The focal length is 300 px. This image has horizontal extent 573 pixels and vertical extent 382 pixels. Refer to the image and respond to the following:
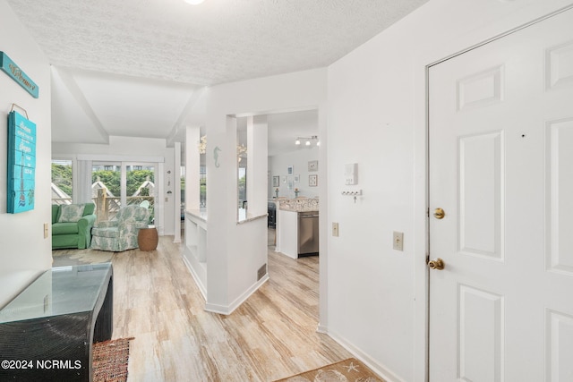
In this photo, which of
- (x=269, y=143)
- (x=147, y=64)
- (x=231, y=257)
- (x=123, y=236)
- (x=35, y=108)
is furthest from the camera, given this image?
(x=269, y=143)

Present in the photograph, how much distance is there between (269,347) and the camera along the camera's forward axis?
238 centimetres

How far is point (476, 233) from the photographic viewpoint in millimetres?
1447

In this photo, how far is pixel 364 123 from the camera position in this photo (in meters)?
2.17

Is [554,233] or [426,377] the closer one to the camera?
[554,233]

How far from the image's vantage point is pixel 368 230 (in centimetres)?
213

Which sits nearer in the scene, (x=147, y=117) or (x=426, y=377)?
(x=426, y=377)

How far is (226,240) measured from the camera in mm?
3068

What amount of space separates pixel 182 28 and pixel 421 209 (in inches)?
74.4

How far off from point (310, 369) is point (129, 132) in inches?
256

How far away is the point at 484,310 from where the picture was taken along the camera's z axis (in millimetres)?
1407

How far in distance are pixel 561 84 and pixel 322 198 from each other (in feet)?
5.67

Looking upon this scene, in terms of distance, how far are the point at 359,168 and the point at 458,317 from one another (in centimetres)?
113

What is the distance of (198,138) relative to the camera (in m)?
5.64

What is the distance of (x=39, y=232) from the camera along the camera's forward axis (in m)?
2.18

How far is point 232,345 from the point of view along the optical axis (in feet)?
7.89

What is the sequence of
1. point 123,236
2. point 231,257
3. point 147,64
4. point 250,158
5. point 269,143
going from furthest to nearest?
point 269,143 → point 123,236 → point 250,158 → point 231,257 → point 147,64

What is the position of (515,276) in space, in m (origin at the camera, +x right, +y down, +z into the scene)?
(0.99, 0.37, 1.29)

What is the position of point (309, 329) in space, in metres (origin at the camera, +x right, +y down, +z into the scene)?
(0.21, 1.25, 2.67)

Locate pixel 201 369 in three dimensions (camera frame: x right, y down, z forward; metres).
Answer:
(-0.60, 1.25, 2.09)

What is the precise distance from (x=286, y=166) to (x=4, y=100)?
865cm

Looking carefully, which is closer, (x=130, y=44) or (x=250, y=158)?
(x=130, y=44)

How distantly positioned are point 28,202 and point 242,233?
6.34ft
